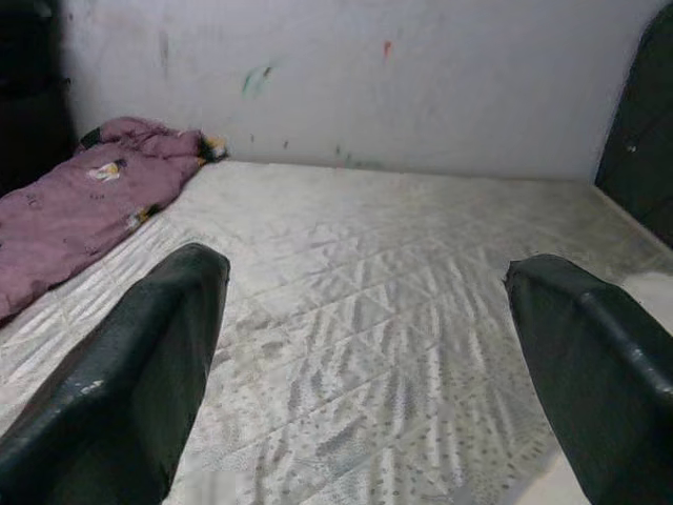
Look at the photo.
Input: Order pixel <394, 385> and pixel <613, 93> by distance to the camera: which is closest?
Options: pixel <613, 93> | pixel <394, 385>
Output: pixel <394, 385>
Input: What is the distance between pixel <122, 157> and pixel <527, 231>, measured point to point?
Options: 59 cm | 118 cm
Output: 118 cm
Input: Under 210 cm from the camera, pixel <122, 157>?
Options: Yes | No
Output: Yes
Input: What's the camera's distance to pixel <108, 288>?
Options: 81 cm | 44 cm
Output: 81 cm
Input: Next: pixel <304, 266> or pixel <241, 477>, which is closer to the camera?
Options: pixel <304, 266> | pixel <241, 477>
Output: pixel <241, 477>
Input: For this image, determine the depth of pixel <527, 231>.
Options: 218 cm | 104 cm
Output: 104 cm
